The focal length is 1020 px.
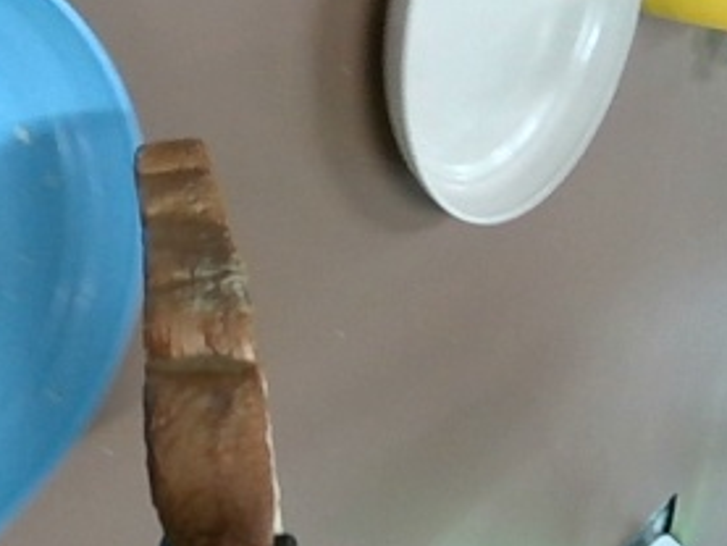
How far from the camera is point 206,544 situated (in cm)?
13.8

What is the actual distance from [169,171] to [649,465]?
2.748 feet

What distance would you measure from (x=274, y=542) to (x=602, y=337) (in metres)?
0.60

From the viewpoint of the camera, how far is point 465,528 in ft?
2.16

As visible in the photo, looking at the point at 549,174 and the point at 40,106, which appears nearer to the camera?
the point at 40,106

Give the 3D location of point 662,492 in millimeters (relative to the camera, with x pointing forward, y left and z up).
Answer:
(992, -279, -204)

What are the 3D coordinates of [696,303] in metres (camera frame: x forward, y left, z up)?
(0.885, -0.280, -0.024)

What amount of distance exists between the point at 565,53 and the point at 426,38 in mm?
123

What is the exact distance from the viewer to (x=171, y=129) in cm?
34.7

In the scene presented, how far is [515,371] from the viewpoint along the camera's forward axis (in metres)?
0.64

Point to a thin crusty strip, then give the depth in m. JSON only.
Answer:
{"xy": [206, 395], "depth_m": 0.138}

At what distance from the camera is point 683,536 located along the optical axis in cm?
112.4

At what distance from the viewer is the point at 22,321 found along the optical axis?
0.31 meters

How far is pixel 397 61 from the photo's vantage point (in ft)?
1.34

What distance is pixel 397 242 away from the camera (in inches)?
19.08

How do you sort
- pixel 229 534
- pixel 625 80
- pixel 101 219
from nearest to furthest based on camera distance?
pixel 229 534
pixel 101 219
pixel 625 80

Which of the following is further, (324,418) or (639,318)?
(639,318)

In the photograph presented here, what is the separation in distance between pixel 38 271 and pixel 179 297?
17.5 cm
